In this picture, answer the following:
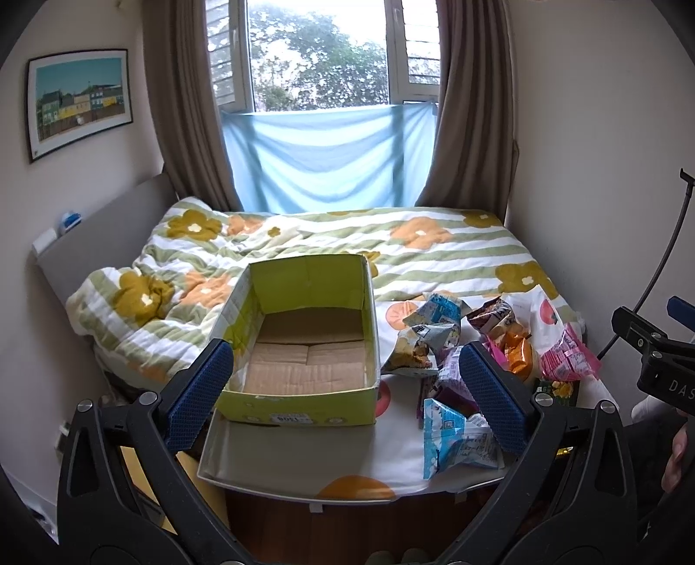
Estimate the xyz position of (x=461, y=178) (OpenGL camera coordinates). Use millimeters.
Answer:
(669, 515, -1414)

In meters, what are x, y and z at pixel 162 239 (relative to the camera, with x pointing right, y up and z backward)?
(-0.888, 0.129, -1.061)

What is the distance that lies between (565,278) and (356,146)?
1342 mm

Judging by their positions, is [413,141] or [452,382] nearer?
[452,382]

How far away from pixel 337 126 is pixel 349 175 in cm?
32.3

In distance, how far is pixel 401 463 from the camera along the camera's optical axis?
0.978 feet

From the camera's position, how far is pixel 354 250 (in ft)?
3.728

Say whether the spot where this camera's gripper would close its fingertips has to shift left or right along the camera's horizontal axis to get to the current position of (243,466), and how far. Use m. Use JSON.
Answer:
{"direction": "left", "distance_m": 0.154}

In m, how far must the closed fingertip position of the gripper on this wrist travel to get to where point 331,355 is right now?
0.369

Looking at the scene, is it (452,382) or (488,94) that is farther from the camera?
(488,94)

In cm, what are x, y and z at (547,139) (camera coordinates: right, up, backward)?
(94.0, 59.6, -88.5)

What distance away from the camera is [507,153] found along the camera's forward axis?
1.205m

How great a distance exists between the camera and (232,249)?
3.902 feet

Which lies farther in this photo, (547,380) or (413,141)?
(413,141)

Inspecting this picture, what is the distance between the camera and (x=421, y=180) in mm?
1617

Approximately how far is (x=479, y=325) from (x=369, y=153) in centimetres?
134.9

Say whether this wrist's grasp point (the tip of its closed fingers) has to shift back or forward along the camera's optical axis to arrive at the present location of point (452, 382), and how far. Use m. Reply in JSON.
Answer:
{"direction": "forward", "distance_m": 0.212}

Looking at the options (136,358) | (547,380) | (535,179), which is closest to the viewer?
(547,380)

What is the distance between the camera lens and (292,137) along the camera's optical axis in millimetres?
1476

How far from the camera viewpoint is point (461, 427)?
275 mm

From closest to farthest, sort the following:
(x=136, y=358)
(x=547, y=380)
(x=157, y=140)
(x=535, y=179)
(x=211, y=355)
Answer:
(x=211, y=355) < (x=547, y=380) < (x=136, y=358) < (x=535, y=179) < (x=157, y=140)

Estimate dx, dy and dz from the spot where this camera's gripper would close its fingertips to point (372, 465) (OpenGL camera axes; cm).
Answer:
(3.5, -24.6, -17.0)

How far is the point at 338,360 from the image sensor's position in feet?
1.522

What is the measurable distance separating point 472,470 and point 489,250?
3.171 feet

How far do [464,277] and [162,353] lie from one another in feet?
3.568

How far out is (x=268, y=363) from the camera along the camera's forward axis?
468 mm

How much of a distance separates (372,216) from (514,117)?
1.011 meters
